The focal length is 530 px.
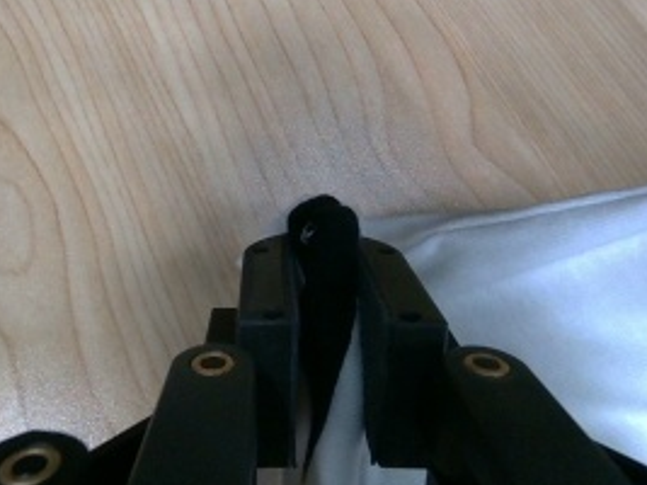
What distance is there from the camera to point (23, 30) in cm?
13.3

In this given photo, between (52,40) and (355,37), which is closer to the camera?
(52,40)

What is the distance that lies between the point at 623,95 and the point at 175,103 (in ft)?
0.45

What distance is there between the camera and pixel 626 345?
126 mm

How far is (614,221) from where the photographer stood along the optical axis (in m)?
0.15

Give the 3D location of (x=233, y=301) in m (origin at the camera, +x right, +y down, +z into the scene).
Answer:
(-0.019, 0.013, 0.110)

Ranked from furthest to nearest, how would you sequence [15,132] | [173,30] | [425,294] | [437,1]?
[437,1], [173,30], [15,132], [425,294]

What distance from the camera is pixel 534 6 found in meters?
0.18

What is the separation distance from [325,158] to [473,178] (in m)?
0.04

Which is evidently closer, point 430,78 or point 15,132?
point 15,132

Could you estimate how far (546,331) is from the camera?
124 mm

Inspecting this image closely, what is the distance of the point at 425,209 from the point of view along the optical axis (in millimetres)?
135

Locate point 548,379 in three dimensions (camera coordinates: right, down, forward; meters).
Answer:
(0.048, 0.030, 0.118)

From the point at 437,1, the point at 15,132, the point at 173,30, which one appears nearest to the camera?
the point at 15,132

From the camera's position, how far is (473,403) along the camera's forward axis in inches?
2.58

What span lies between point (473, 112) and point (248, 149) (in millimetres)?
67

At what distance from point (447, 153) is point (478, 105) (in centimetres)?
2.2

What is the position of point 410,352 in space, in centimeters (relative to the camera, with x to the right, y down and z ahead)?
(1.2, 1.6, 7.7)

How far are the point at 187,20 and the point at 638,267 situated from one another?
0.14 metres

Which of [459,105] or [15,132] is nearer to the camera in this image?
[15,132]

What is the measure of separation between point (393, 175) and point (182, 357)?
8.3cm

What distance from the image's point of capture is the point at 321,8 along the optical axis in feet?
0.53

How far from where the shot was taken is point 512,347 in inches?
4.77
